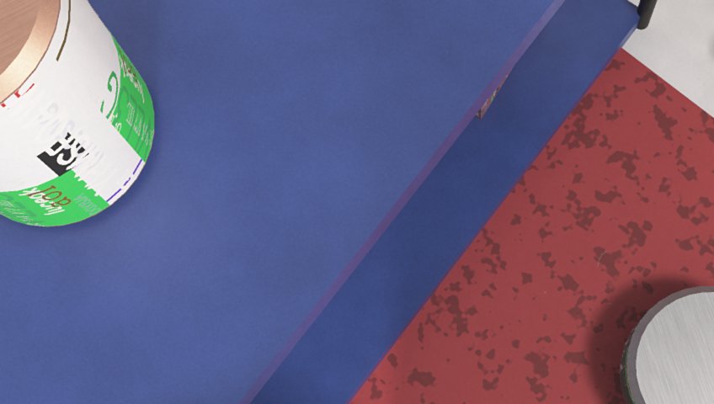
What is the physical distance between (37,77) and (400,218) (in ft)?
1.033

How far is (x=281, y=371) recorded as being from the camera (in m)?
0.588

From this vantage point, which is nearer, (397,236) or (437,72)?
(437,72)

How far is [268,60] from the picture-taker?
0.422 meters

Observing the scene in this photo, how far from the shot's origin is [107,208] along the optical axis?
41.1 cm

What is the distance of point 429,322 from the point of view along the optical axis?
60.1 cm

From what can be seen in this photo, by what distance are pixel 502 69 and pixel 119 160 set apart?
5.64 inches

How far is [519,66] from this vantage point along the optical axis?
62.4 centimetres

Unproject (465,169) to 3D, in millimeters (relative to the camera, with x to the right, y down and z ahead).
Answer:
(59, -18, 610)

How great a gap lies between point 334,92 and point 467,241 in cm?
20.4

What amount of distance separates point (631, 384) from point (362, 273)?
15.0cm

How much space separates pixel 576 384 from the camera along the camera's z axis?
584 mm

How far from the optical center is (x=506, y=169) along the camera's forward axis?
608 millimetres

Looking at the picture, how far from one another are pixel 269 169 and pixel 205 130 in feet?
0.097

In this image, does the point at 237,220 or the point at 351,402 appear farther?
the point at 351,402

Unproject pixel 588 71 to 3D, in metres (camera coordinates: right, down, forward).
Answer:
(0.128, -0.072, 0.620)

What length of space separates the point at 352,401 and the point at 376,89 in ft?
0.758

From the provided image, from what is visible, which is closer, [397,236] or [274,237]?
[274,237]

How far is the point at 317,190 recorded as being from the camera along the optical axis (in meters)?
0.406

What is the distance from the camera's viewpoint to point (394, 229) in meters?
0.604

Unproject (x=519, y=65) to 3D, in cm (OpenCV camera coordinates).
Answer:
(9.0, -7.6, 62.4)
